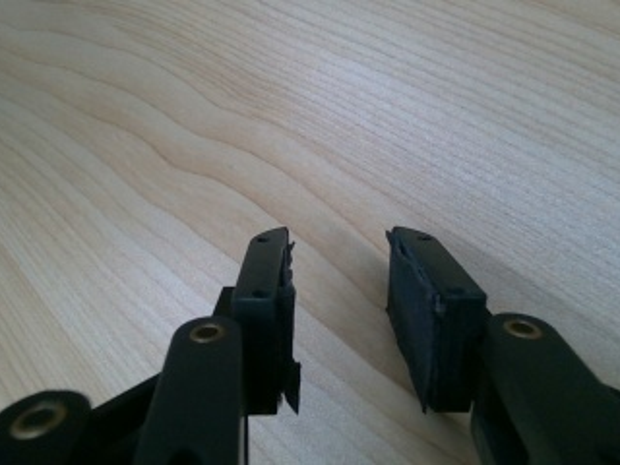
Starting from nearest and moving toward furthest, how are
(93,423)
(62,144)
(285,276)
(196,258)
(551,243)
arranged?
(93,423)
(285,276)
(551,243)
(196,258)
(62,144)

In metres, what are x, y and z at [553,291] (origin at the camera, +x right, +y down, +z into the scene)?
(0.064, 0.016, 0.111)

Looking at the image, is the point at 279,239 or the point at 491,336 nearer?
the point at 491,336

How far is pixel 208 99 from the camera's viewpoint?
0.514 ft

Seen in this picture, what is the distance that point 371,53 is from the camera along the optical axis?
0.472ft

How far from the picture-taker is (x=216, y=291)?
0.445ft

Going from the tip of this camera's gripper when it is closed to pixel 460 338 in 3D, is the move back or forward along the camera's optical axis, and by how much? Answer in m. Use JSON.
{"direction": "back", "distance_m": 0.039}

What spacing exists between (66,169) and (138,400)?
13.3cm

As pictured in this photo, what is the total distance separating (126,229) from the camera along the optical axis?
0.496 feet

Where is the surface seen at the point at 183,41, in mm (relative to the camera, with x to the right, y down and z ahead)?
(-51, -77, 168)

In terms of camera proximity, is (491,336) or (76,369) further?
(76,369)

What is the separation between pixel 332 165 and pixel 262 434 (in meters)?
0.084

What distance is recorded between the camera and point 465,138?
12.8cm

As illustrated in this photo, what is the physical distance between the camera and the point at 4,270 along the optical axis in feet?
0.533

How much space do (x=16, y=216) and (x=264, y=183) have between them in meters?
0.108

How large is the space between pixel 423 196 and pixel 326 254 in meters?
0.034

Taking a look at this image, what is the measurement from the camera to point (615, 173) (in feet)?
0.376

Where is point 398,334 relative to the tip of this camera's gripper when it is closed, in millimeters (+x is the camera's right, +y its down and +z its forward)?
(17, 19, 3)

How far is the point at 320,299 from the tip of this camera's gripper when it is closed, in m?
0.019

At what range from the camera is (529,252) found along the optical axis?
0.115 metres

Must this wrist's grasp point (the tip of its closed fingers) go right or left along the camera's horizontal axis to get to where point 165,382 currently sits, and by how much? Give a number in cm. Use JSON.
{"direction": "left", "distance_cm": 2.8}

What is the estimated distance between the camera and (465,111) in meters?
0.130

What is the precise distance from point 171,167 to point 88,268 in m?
0.048

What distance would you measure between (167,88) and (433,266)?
0.130m

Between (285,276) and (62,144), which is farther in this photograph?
(62,144)

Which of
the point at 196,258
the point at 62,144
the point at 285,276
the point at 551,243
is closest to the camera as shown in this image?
the point at 285,276

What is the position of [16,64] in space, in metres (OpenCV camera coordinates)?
(-0.138, -0.079, 0.194)
